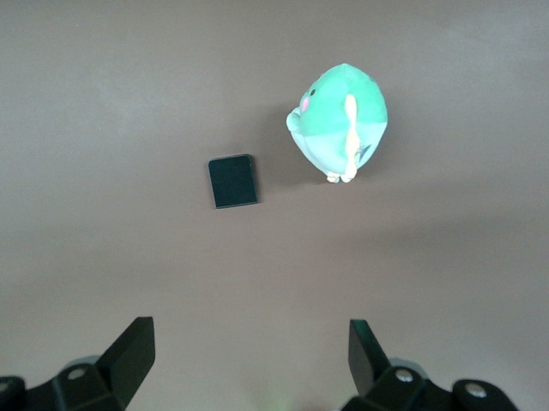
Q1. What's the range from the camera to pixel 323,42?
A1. approximately 20.2 inches

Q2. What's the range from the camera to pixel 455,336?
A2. approximately 24.4 inches

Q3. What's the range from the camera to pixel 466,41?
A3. approximately 19.9 inches

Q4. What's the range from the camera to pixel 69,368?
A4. approximately 4.3 inches

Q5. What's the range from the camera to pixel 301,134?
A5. approximately 17.7 inches

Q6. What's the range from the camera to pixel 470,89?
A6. approximately 20.6 inches

